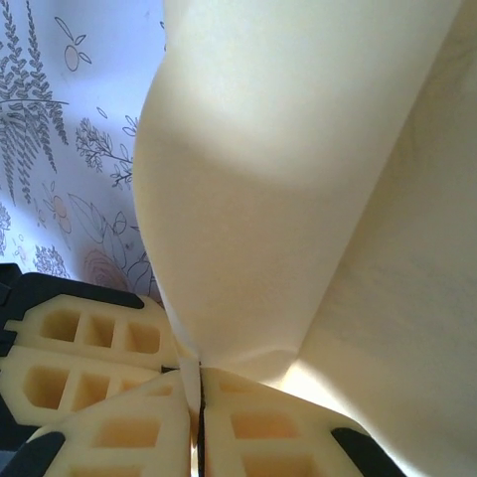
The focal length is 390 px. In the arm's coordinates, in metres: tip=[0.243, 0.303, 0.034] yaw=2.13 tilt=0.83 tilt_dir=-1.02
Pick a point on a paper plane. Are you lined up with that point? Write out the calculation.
Paper plane: pixel (288, 169)
Where the gripper would land if lowered straight down: (255, 342)
Error right in the image ≈ 0.014 m
Error up in the image ≈ 0.054 m
Image right, in the arm's axes = (cos(yaw), sin(yaw)) = (cos(2.13), sin(2.13)) = (-0.531, 0.848)
Image up, in the arm's axes = (-sin(yaw), cos(yaw)) = (-0.848, -0.531)
Move = error right × image right + error up × image up = 0.014 × (-0.531, 0.848) + 0.054 × (-0.848, -0.531) = (-0.053, -0.017) m
New position = tip + move = (0.243, 0.303) + (-0.053, -0.017) = (0.190, 0.286) m
Length of the move = √((-0.053)² + (-0.017)²) = 0.056 m
Lined up (within 0.02 m)? 0.056 ≥ 0.02, so no
